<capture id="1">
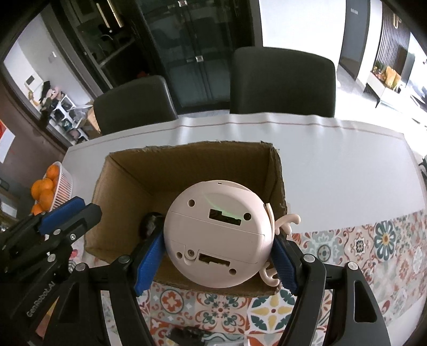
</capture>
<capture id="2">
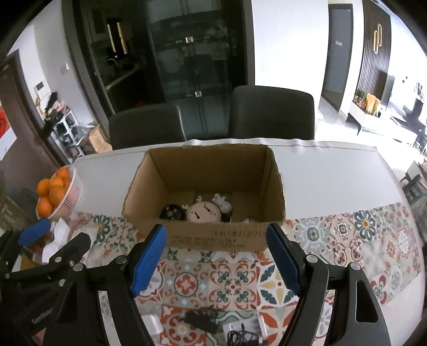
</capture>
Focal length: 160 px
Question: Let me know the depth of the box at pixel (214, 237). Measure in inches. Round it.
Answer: 9in

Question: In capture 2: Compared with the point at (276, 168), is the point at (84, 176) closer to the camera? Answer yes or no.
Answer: no

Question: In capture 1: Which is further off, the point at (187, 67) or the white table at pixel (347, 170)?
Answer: the point at (187, 67)

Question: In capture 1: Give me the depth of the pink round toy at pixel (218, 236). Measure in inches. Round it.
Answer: 3in

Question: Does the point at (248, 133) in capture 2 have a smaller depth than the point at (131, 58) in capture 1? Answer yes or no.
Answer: yes

